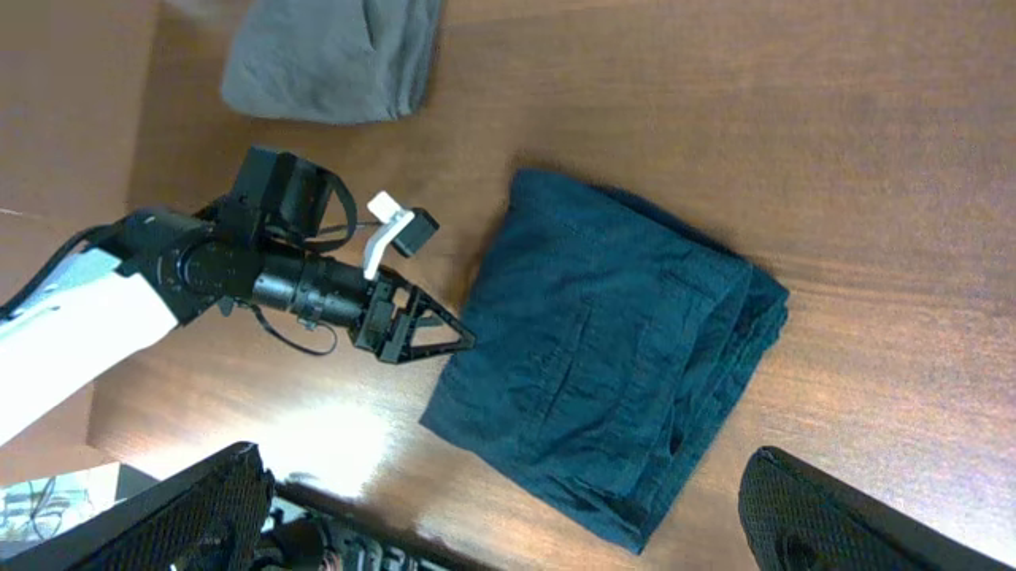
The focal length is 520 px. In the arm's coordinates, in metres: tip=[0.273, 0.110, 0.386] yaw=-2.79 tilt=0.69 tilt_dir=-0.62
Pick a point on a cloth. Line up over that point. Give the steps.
Cloth: pixel (623, 316)
Spot straight below the gripper: (694, 374)
Gap right in the picture ≈ -0.057 m
Gap up in the picture ≈ 0.051 m
Picture right, in the arm's axes = (cos(yaw), sin(yaw)) = (cos(-2.79), sin(-2.79)) = (-0.939, -0.344)
Picture up, in the arm's axes = (-sin(yaw), cos(yaw)) = (0.344, -0.939)
Move = gap right × picture right + gap up × picture up = -0.057 × (-0.939, -0.344) + 0.051 × (0.344, -0.939) = (0.071, -0.028) m
New position = tip + move = (0.273, 0.110) + (0.071, -0.028) = (0.344, 0.082) m
Distance to move = √(0.071² + (-0.028)²) = 0.076 m
Lined up already (within 0.02 m)? 0.076 ≥ 0.02, so no
